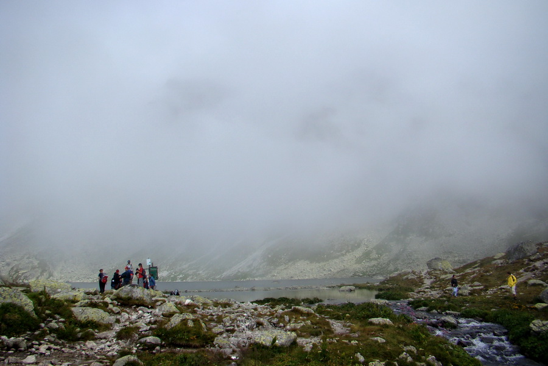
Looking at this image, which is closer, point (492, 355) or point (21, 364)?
point (21, 364)

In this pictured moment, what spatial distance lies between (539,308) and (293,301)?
37.0 metres

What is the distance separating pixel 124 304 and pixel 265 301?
40.7 metres

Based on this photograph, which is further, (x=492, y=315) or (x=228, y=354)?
(x=492, y=315)

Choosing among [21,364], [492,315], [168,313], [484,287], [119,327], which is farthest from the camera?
[484,287]

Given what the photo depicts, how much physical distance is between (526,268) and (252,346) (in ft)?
193

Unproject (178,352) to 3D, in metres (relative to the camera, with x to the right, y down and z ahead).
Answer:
(-4.99, 8.82, 15.28)

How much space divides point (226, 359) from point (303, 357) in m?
4.10

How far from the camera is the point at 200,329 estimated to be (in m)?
18.5

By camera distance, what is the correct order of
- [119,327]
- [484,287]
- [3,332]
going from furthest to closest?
1. [484,287]
2. [119,327]
3. [3,332]

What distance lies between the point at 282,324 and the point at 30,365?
672 inches

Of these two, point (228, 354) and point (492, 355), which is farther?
point (492, 355)

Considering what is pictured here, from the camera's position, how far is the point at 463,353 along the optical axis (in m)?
19.7

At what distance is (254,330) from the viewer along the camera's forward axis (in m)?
21.3

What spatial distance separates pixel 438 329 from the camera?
93.1 ft

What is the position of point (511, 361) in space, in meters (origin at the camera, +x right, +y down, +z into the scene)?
(16.75, 12.58, 20.75)

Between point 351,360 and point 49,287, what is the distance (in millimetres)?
25914

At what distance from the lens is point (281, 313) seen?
29.8 metres

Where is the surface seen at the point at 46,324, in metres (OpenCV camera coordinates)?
(-12.40, 7.68, 16.02)

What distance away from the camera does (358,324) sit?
2598 cm

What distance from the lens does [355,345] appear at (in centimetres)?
1858

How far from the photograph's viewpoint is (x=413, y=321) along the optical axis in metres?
29.6

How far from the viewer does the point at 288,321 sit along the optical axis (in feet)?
84.7
